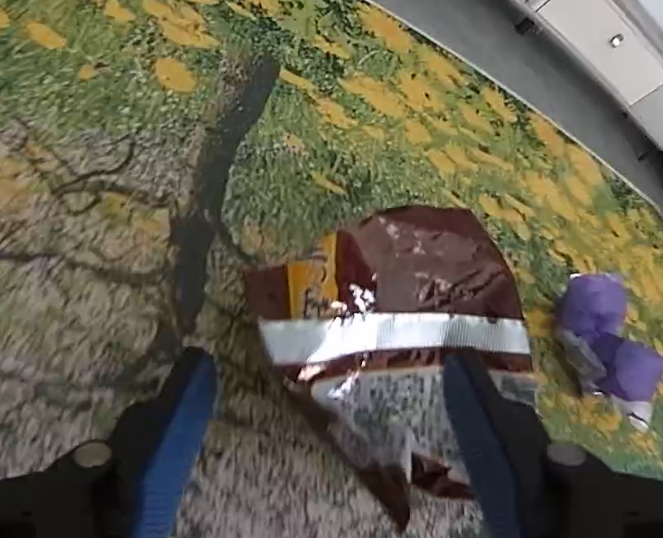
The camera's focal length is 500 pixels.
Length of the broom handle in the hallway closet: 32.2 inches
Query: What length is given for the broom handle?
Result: The broom handle is listed as 32.2 inches long.
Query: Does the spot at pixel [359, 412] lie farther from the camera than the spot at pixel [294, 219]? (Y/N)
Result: N
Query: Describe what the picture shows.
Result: Two dark gripper fingers with blue on them are positioned over a shiny packet, with a purple item off to the right, on a surface printed with grass, yellow petals or leaves and branches.
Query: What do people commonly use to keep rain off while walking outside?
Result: An umbrella
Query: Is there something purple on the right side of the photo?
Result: Yes, there is.
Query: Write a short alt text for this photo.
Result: A robot gripper reaches toward a crumpled wrapper on a nature-print surface.
